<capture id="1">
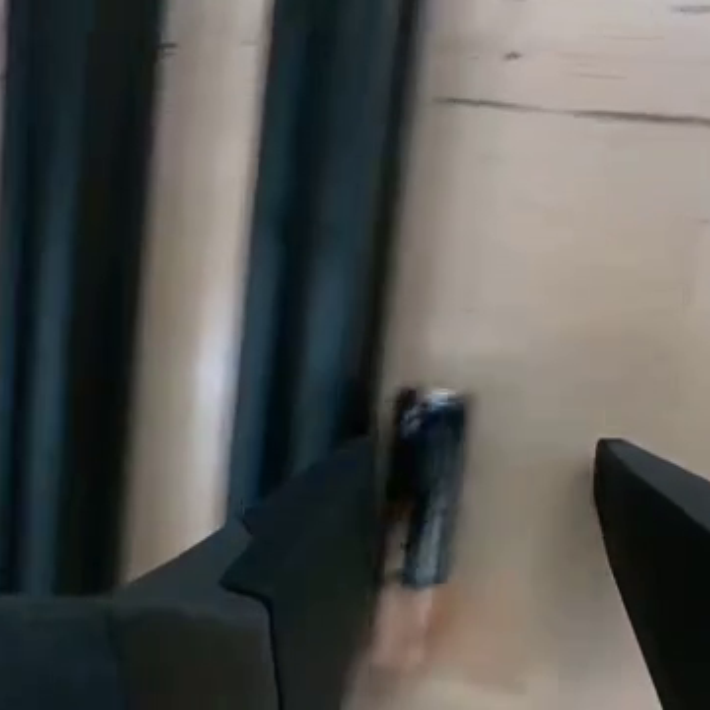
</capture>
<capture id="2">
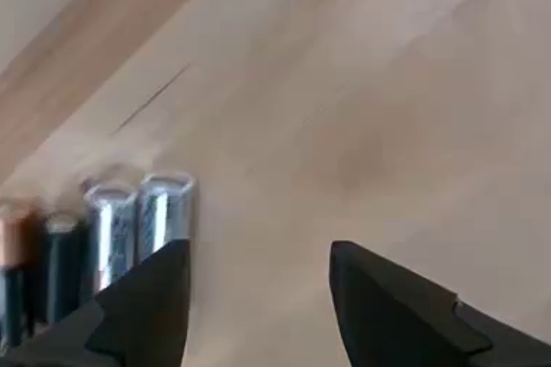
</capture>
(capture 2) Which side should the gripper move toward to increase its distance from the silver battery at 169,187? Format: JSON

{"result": "right"}

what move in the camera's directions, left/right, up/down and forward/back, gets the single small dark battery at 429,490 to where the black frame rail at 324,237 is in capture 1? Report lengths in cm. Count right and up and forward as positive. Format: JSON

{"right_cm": -2, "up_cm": 4, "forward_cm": -1}

